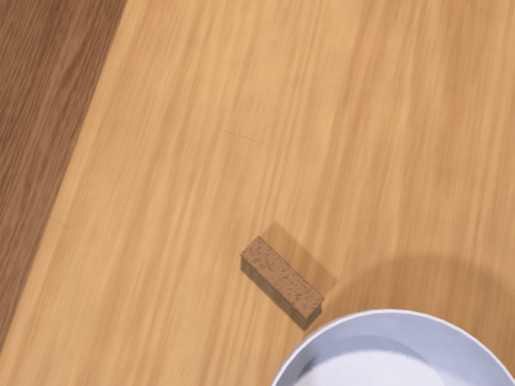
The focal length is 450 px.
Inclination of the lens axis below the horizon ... 78 deg
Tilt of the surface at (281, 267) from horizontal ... 0 deg
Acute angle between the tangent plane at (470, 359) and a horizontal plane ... 76 deg
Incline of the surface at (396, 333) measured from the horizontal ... 58 deg
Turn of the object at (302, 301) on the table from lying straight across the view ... 44 deg
